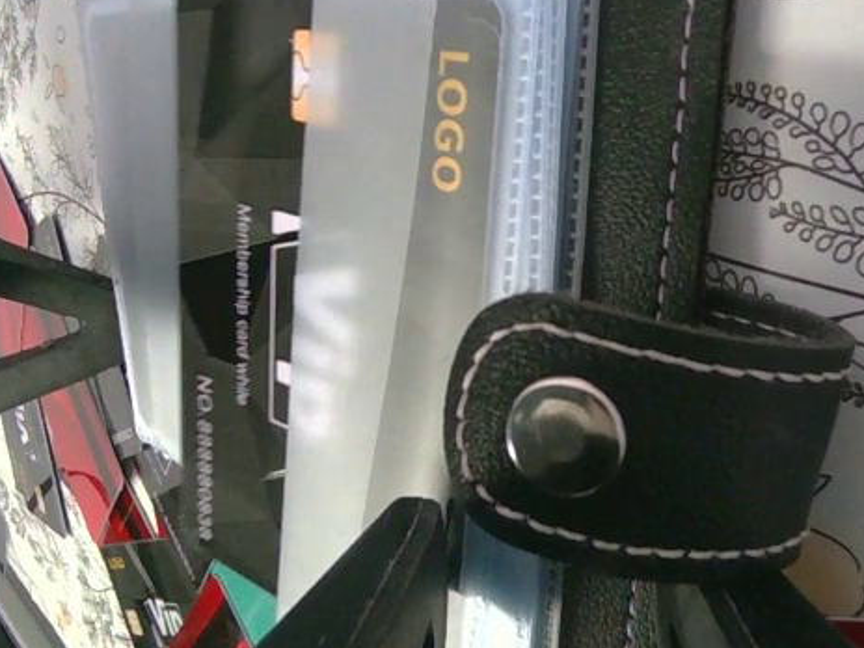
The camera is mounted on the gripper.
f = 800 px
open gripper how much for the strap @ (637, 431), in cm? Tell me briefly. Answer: The breadth of the strap @ (637, 431) is about 2.2 centimeters.
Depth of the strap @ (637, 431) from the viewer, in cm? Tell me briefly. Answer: The z-distance from the camera to the strap @ (637, 431) is 6.7 centimeters.
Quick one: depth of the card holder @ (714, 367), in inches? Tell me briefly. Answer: The z-distance from the camera to the card holder @ (714, 367) is 2.6 inches.
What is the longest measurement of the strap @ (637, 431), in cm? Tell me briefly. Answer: At full length, the strap @ (637, 431) measures close to 3.3 centimeters.
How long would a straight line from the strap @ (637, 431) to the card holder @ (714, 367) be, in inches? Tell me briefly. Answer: The strap @ (637, 431) and the card holder @ (714, 367) are 0.3 inches apart.
